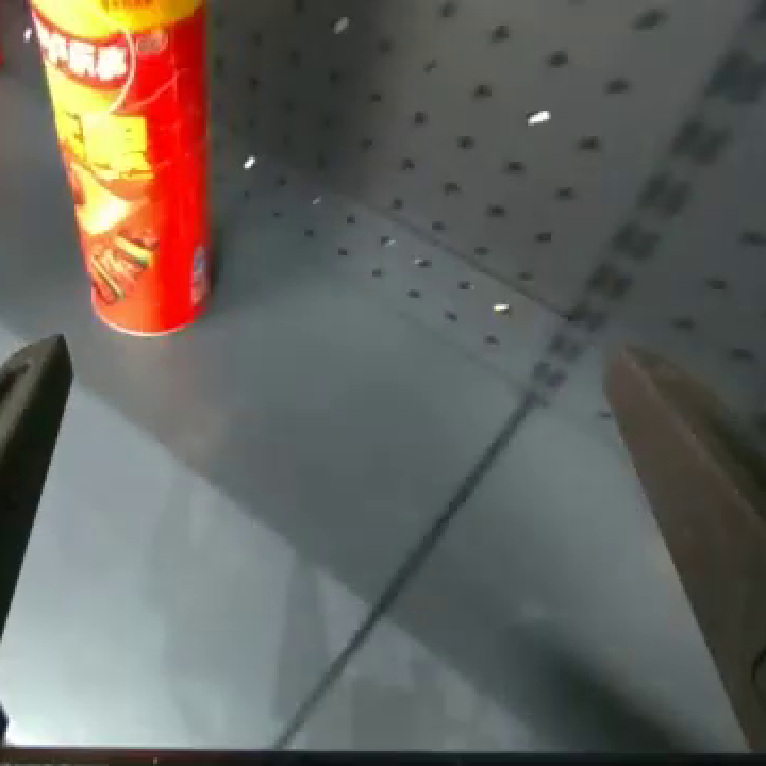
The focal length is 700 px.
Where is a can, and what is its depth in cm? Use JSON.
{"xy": [122, 45], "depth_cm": 24.8}
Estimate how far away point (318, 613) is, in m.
0.314
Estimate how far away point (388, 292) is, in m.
0.415
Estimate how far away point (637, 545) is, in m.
0.349
